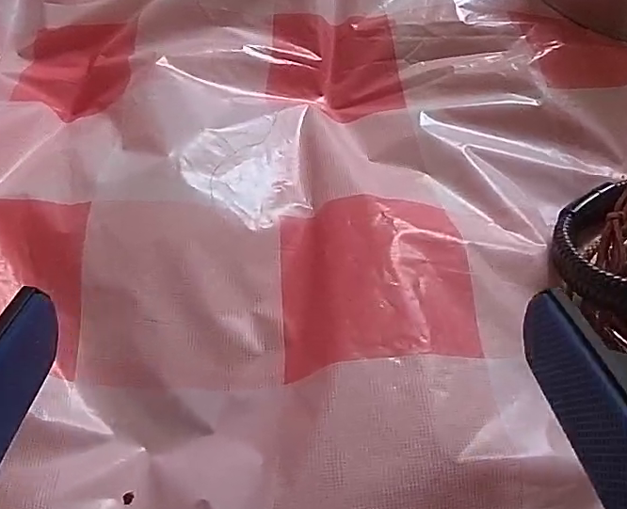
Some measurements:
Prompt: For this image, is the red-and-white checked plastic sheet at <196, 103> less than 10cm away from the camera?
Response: no

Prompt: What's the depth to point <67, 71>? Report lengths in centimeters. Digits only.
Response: 21.5

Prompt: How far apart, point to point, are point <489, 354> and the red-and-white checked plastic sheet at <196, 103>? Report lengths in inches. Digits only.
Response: 5.0

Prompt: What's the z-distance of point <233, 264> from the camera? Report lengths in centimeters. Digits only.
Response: 16.2

